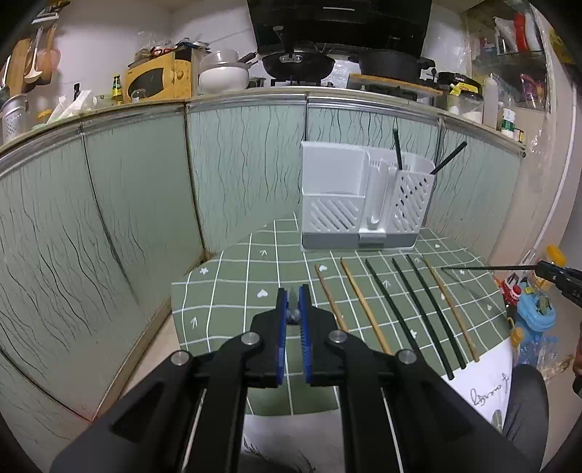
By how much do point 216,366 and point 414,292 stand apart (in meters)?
0.339

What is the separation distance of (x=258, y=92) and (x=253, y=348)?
0.752 meters

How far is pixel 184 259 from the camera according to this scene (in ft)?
2.848

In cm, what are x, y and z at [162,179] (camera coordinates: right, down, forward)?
(-43.9, -21.1, 65.5)

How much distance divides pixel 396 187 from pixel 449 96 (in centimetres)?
71.7

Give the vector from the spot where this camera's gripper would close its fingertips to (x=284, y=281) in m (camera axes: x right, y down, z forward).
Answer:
(-0.009, 0.027, 0.209)

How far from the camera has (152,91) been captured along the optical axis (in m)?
0.747

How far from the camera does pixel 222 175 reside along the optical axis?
791 mm

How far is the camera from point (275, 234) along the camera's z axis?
45.5 cm

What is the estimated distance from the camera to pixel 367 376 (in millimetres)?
58

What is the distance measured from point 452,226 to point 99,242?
45.28 inches

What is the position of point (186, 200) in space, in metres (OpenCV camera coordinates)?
(-0.421, -0.164, 0.819)

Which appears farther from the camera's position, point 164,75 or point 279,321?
point 164,75

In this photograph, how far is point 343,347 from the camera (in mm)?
72

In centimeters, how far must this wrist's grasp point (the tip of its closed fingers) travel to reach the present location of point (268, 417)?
15.0

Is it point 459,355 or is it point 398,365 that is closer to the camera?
point 398,365

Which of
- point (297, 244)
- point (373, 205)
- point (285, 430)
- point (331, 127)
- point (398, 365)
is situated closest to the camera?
point (398, 365)

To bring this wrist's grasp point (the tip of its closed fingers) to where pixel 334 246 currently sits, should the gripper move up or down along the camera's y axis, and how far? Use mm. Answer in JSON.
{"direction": "up", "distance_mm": 26}

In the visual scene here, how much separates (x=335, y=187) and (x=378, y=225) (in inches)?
4.20

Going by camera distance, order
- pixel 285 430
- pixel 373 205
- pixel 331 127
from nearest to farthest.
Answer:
1. pixel 285 430
2. pixel 373 205
3. pixel 331 127

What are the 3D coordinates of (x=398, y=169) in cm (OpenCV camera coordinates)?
(17.6, -11.7, 32.4)

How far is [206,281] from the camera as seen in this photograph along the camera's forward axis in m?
0.323

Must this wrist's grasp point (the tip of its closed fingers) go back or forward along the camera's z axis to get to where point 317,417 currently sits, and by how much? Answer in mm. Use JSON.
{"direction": "forward", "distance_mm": 40}

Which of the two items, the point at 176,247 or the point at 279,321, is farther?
the point at 176,247

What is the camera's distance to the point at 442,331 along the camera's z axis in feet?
0.811

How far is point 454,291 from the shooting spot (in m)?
0.310

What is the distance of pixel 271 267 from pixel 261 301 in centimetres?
7.7
